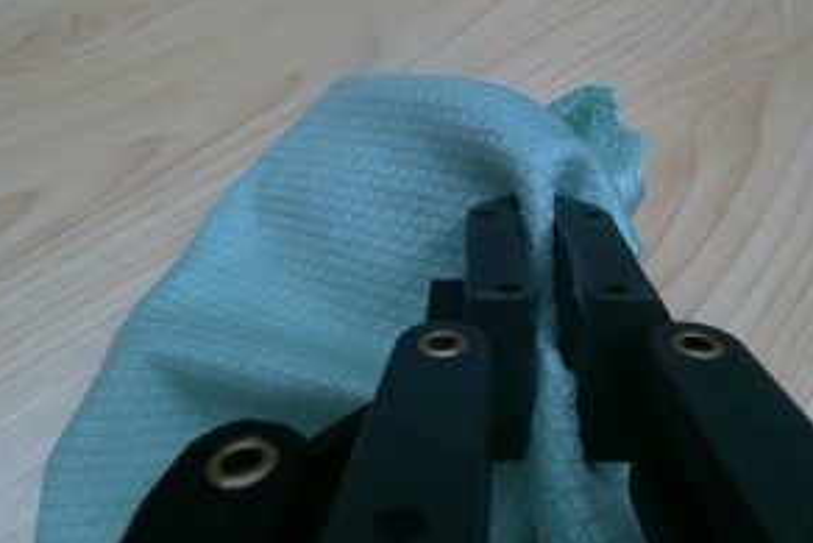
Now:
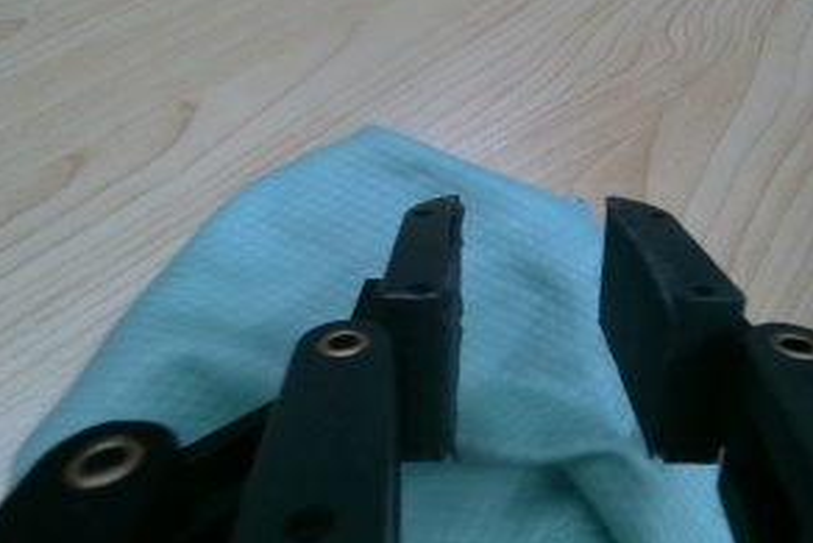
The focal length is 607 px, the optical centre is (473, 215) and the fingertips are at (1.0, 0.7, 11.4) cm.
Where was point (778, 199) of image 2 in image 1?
out of view
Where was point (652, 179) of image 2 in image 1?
[765, 124]
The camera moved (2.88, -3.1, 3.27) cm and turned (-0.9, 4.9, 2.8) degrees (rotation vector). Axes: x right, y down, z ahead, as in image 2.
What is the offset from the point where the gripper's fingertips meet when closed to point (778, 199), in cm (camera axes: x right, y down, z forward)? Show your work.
In image 1: out of view, so can't triangulate
Depth ≈ 20.6 cm
Right of the camera = (x - centre x) × depth / focal length = (778 - 473) × 20.6 / 607 = 10.4 cm
Down from the camera = (y - centre y) × depth / focal length = (199 - 215) × 20.6 / 607 = -0.5 cm
Offset = (right, down, depth) - fingertips = (10.4, -0.5, 20.6) - (1.0, 0.7, 11.4) = (9.4, -1.2, 9.2) cm
Between the fingers? no
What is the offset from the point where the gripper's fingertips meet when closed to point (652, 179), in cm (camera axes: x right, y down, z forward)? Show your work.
In image 1: (765, 124)
Lens distortion: small
With the camera's turn undone = (765, 124) rotated by (0.9, -4.9, -2.8) degrees = (699, 105)
Disparity in y = 105 - 179 = -74 px
Pixels from centre = 105 - 215 = -110 px
Depth = (focal length × move down - pixels from centre × move ahead) / disparity = (607 × (-3.1) - (-110) × 3.27) / (-74) = (-1881.7 - (-359.7)) / (-74) = -1522 / (-74) = 20.6 cm
Right of the camera = (x - centre x) × depth / focal length = (652 - 473) × 20.6 / 607 = 6.1 cm
Down from the camera = (y - centre y) × depth / focal length = (179 - 215) × 20.6 / 607 = -1.2 cm
Offset = (right, down, depth) - fingertips = (6.1, -1.2, 20.6) - (1.0, 0.7, 11.4) = (5.1, -1.9, 9.2) cm
Between the fingers? no
